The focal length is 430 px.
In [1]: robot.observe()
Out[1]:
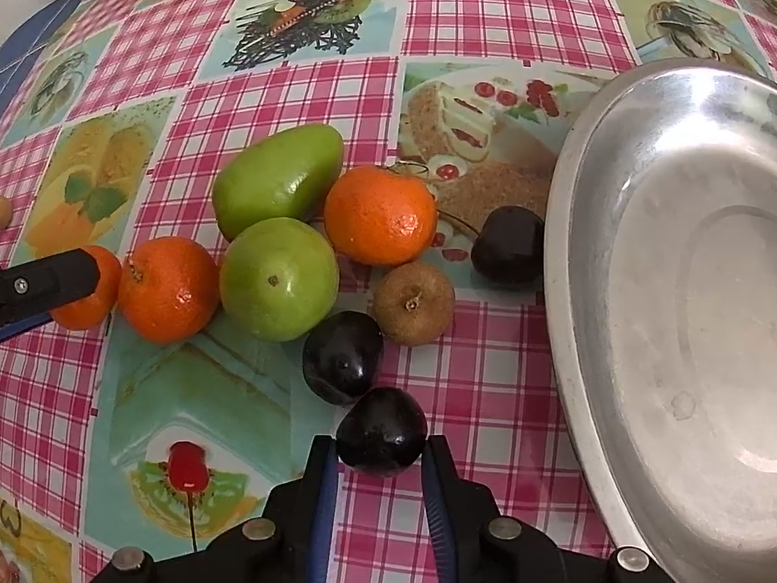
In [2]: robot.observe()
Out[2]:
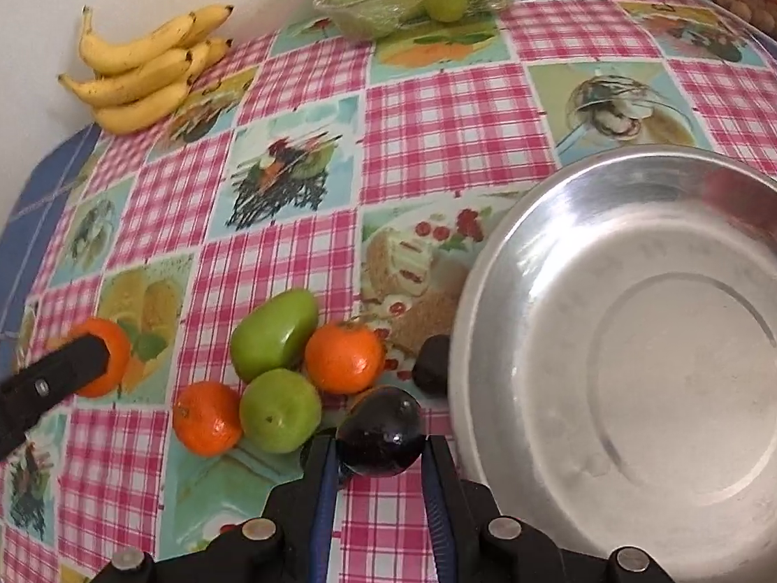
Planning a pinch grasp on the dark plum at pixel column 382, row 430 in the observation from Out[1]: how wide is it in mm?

Something like 27 mm.

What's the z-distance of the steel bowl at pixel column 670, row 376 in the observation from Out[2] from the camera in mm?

The camera is 167 mm from the steel bowl at pixel column 670, row 376 in the observation from Out[2].

